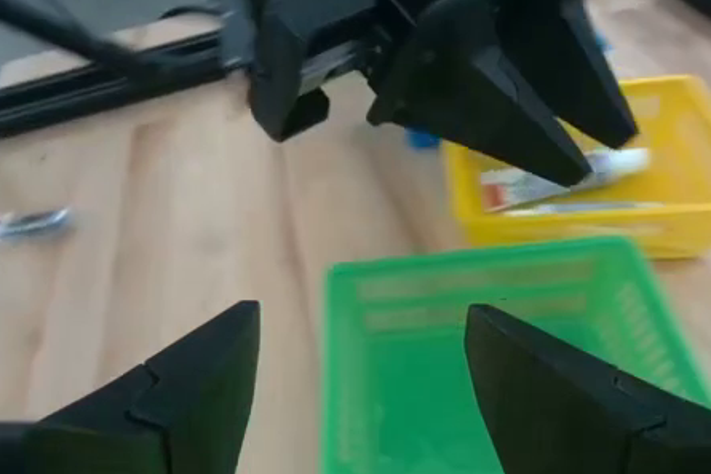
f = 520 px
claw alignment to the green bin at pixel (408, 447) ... right: 1.2 inches and down: 5.3 inches
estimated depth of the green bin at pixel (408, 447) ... 10.1 inches
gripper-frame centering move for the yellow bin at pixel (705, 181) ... right: 8.2 inches and down: 0.8 inches
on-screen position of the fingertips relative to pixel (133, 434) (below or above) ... above
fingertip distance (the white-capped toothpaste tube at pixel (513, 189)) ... 10.6 inches
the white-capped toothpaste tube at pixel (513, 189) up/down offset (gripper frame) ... down: 1.5 inches
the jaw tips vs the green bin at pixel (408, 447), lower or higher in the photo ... higher
